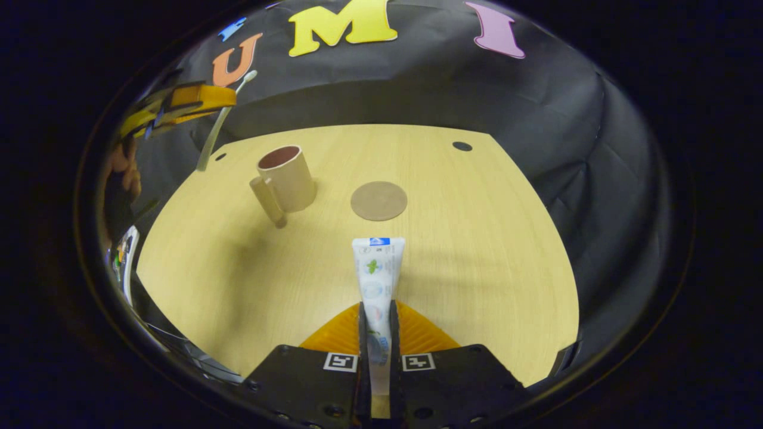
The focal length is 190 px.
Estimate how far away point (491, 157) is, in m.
0.406
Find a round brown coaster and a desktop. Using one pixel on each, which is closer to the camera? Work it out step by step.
Round brown coaster: pixel (379, 200), depth ≈ 30.0 cm
Desktop: pixel (477, 250), depth ≈ 23.6 cm
Comparison: 23.6 < 30.0
Closer to the camera: desktop
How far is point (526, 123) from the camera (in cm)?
40.9
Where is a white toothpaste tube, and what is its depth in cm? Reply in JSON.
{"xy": [377, 268], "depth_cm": 13.6}
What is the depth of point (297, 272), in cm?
21.8
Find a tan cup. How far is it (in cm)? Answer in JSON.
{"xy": [286, 179], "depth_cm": 23.8}
